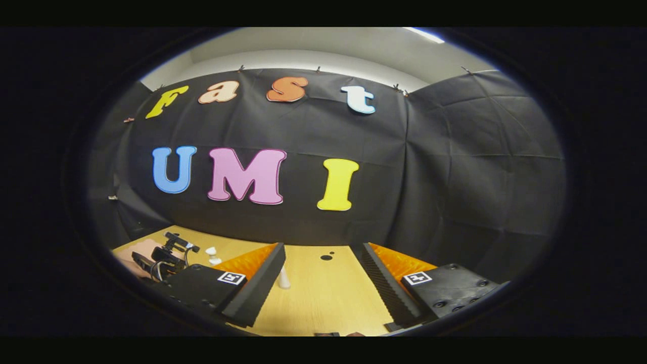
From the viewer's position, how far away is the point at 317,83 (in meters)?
0.587

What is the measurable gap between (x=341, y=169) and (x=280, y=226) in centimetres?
42.7

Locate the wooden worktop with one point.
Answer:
[323,303]

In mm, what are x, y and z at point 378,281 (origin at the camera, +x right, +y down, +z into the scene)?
(41, 74, 89)

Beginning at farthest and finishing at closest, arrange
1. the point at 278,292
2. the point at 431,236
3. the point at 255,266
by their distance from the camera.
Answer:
the point at 431,236 → the point at 278,292 → the point at 255,266

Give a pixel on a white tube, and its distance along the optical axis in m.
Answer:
[283, 278], 0.417 m

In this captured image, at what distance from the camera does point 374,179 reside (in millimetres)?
745

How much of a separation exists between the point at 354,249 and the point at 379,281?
2.608 feet

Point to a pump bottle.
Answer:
(212, 256)

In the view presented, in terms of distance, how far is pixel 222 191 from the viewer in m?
0.632

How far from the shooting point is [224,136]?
0.571 meters

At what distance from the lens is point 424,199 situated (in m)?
0.670

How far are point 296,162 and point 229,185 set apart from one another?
35.6cm

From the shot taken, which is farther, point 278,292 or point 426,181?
point 426,181

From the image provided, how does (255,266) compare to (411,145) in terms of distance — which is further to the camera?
(411,145)

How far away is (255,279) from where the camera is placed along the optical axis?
73mm

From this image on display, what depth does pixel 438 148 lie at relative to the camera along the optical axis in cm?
58.3

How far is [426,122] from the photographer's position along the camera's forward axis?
62.2 cm

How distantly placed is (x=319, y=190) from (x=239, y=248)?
21.87 inches

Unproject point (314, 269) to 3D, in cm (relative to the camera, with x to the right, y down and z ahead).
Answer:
(-4.0, 37.1, 58.6)
